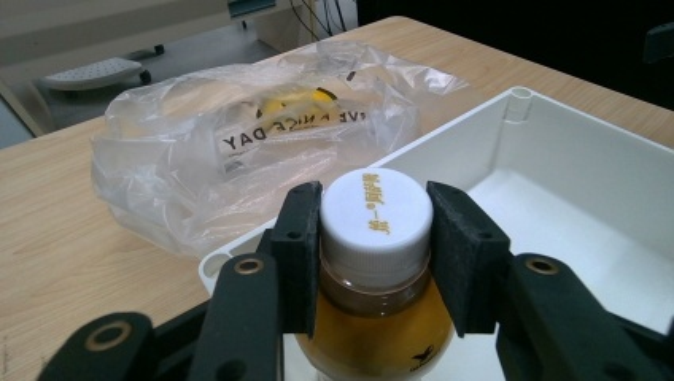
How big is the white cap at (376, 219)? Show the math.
Physical size: about 3.1 cm
Endpoints: (376, 169), (376, 288)
Size in the image = 288 - 169 = 119 px
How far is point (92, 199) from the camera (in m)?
0.331
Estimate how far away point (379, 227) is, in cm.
7.9
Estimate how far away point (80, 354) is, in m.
0.051
